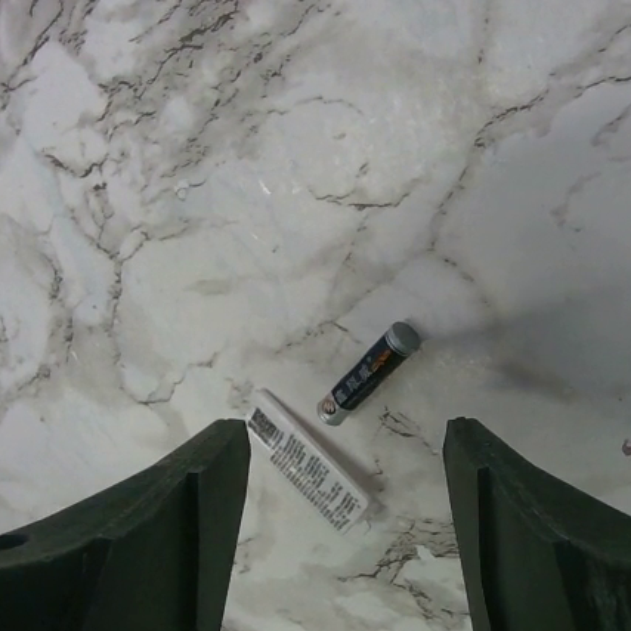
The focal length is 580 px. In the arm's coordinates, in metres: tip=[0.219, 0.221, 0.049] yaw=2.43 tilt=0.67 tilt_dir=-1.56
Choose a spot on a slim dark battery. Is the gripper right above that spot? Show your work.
Slim dark battery: at (401, 340)
Where the gripper would land: (404, 382)
Error right in the image: about 0.003 m
Error up in the image: about 0.017 m
Image right, in the arm's axes = (cos(yaw), sin(yaw)) = (cos(2.43), sin(2.43)) = (-0.757, 0.653)
Image up, in the arm's axes = (-sin(yaw), cos(yaw)) = (-0.653, -0.757)
Move = error right * image right + error up * image up = 0.003 * (-0.757, 0.653) + 0.017 * (-0.653, -0.757) = (-0.013, -0.011) m
Target = tip + move = (0.219, 0.221) + (-0.013, -0.011) = (0.206, 0.210) m
Distance to move = sqrt((-0.013)^2 + (-0.011)^2) = 0.017 m
Lined up (within 0.02 m)? 0.017 < 0.02, so yes
